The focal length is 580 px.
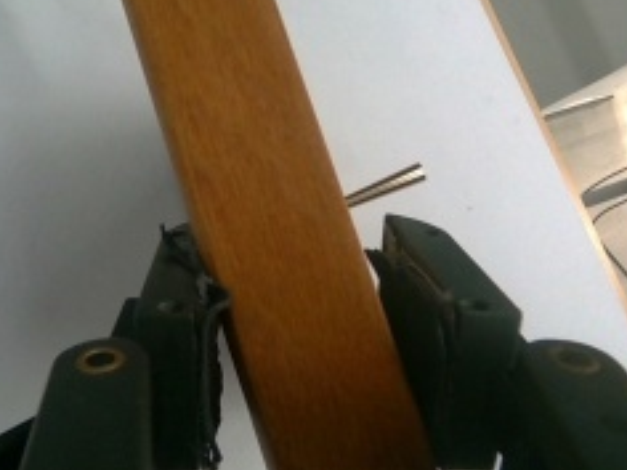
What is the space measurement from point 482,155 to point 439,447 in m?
0.318

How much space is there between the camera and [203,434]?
3.05 inches

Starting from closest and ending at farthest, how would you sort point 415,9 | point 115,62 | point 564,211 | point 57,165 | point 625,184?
point 57,165 < point 115,62 < point 415,9 < point 564,211 < point 625,184

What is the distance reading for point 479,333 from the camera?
0.079m

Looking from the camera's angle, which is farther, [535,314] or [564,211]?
[564,211]

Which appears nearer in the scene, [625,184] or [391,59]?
[391,59]

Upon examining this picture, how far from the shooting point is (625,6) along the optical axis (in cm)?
158.2

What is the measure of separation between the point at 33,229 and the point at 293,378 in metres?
0.135

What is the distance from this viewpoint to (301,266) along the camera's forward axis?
3.40 inches

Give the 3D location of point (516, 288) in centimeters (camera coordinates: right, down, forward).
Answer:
(11.9, 3.1, 35.5)

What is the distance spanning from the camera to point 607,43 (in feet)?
5.357

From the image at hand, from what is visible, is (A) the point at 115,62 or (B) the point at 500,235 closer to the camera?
(A) the point at 115,62

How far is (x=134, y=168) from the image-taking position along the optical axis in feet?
0.700

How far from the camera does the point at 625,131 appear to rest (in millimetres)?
2600

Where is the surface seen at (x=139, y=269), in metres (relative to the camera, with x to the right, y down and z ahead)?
(-0.063, 0.012, 0.203)

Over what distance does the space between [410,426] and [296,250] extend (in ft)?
0.099

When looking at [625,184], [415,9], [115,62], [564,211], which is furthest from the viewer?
[625,184]

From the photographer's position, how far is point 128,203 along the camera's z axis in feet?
0.683

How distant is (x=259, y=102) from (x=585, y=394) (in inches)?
2.32

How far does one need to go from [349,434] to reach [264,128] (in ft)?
0.154

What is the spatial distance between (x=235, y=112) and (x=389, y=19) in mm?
296

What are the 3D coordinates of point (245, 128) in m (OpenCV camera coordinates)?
(-0.011, -0.016, 0.088)

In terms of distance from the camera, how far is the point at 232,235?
85 mm
